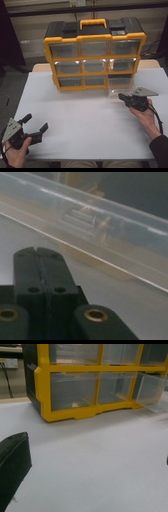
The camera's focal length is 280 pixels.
distance the spot at (18,311) to the spot at (144,197) (inches): 5.4
distance the spot at (56,271) to the spot at (160,244) (inches): 1.3
distance the spot at (91,218) to the spot at (99,206) (inches): 0.2
the spot at (144,197) camera range (inches): 7.4
